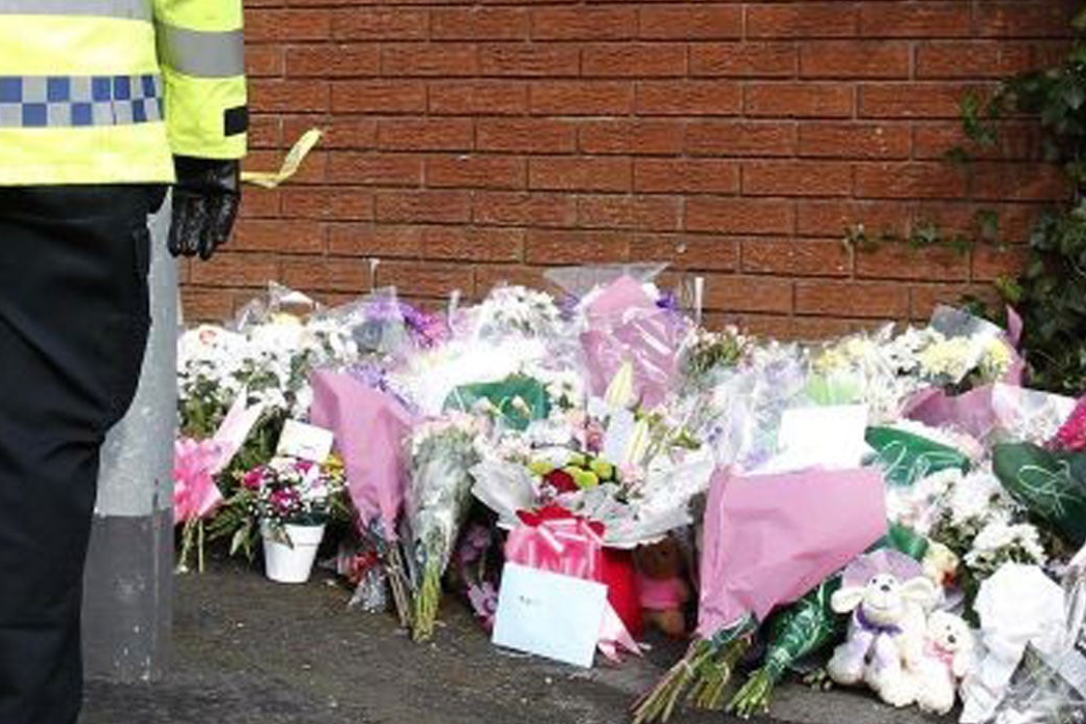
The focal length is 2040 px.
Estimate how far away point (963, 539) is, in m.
4.11
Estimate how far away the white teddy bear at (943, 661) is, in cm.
386.9
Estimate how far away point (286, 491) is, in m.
4.45
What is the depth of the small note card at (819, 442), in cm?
416.8
